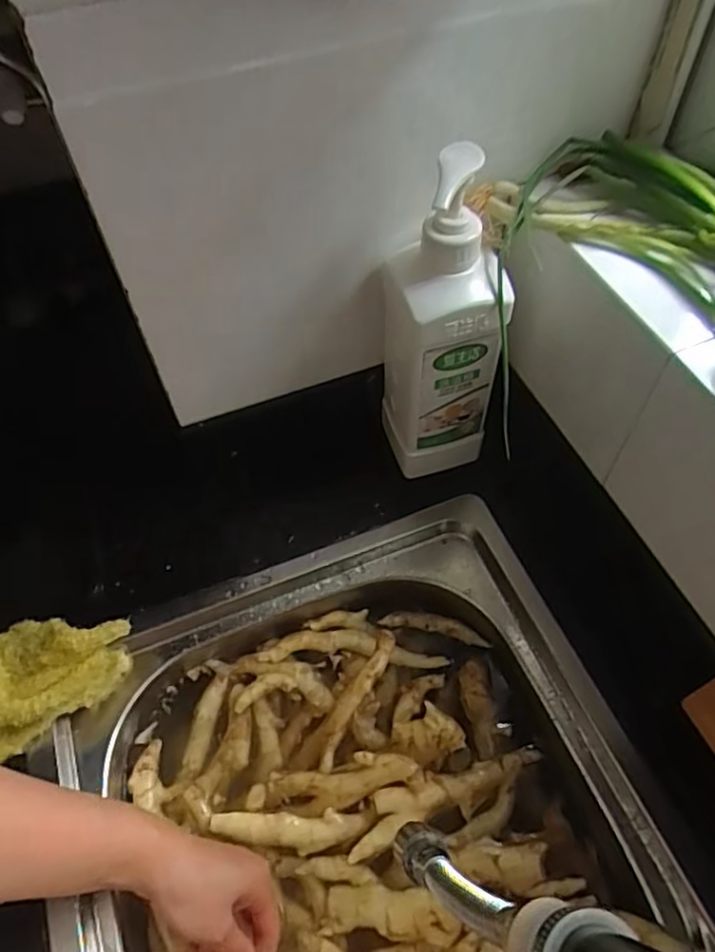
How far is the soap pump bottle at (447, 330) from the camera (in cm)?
49.3
